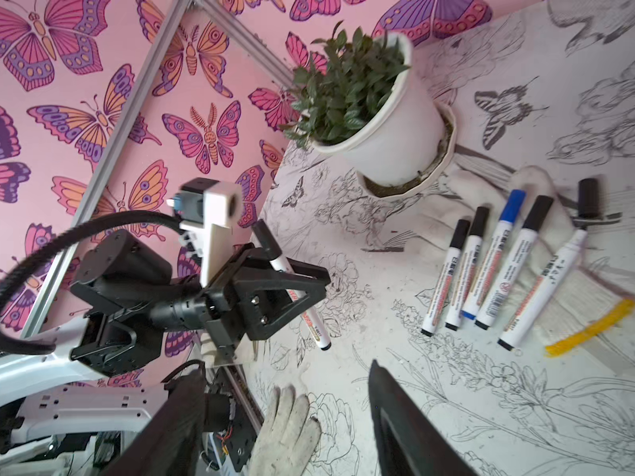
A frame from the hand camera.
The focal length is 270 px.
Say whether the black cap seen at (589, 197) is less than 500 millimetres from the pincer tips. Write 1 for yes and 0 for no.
1
